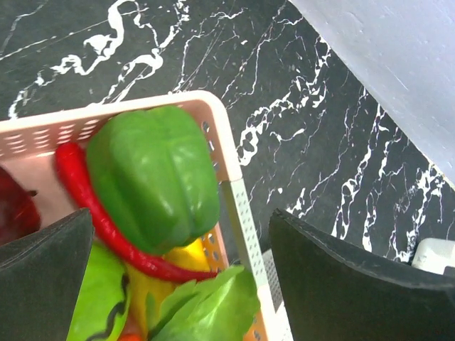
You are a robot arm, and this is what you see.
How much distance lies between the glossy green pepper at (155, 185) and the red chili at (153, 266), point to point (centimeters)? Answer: ~6.4 centimeters
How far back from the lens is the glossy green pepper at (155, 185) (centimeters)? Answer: ~17.4 centimeters
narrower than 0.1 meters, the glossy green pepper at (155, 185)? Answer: Yep
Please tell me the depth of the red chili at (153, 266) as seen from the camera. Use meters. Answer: ~0.205 meters
